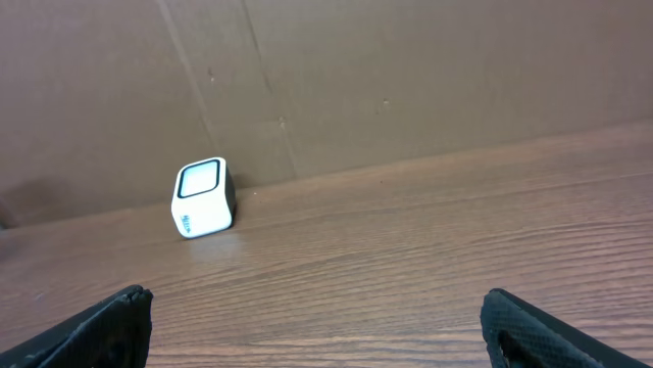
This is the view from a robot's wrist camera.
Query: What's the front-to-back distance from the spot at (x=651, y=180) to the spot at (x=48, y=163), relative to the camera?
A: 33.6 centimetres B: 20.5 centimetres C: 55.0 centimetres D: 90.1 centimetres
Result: A
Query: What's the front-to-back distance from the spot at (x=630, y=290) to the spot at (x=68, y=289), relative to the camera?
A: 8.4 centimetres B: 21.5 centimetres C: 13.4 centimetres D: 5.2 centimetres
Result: B
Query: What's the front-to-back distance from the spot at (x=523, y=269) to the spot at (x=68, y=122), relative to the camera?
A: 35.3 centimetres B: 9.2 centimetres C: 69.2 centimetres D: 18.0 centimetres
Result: A
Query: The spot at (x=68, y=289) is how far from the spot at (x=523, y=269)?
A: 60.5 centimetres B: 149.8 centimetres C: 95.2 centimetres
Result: A
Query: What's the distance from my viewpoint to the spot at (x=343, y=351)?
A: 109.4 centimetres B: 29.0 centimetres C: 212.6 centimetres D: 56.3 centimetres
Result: B
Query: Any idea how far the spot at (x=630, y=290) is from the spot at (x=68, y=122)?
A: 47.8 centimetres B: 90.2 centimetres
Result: B
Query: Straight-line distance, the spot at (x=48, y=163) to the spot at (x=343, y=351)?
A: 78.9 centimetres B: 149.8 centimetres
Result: A
